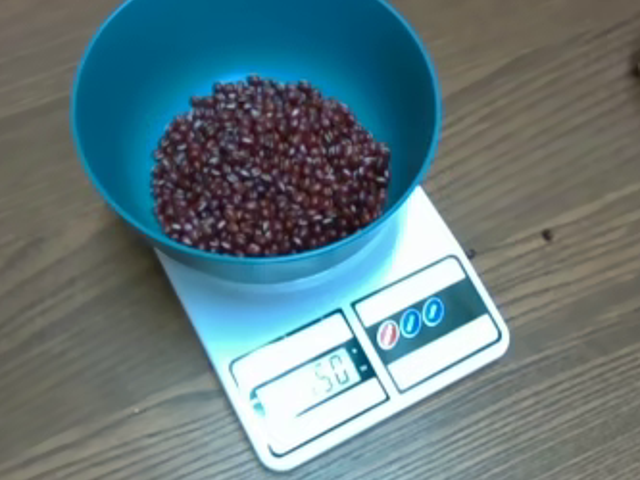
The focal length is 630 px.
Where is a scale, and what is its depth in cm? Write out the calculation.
Position in the image: (337, 344)
Endpoints: (213, 368), (457, 246)
Apparent size = sqrt((457 - 213)**2 + (368 - 246)**2) = 273 px
Actual size ~ 15.1 cm
Distance = focal length * actual size / apparent size = 630 * 15.1 / 273 = 34.8 cm
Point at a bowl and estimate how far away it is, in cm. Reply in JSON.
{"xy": [183, 39], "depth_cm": 32.6}
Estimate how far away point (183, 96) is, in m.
0.344
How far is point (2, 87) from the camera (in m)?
0.400
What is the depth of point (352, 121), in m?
0.345
